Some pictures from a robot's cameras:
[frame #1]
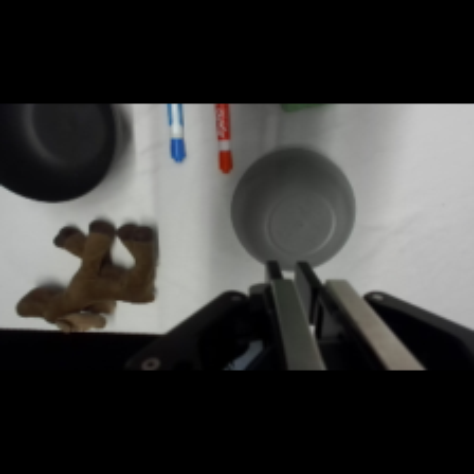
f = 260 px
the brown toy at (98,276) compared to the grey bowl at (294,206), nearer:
grey bowl
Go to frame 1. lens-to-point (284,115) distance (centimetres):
33.5
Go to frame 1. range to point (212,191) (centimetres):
36.7
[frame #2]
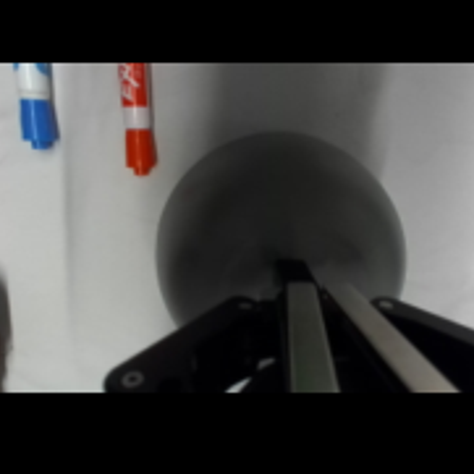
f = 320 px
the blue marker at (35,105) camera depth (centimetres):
18.7
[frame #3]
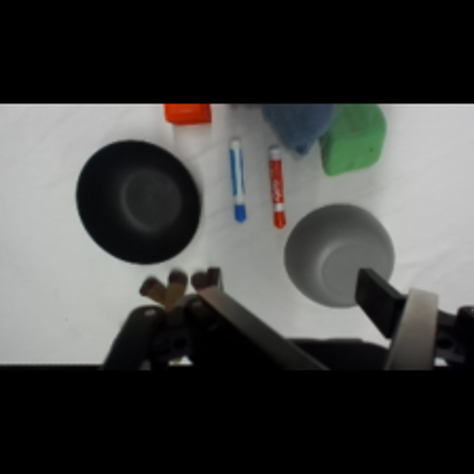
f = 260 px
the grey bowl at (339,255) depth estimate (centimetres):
37.8
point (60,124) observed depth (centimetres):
39.7
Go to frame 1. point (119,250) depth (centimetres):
39.3
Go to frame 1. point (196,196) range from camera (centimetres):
36.8
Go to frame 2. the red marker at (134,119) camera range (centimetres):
19.0
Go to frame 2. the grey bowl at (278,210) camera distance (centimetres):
16.0
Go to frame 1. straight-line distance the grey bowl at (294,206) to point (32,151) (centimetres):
35.3
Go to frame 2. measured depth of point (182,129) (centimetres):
20.9
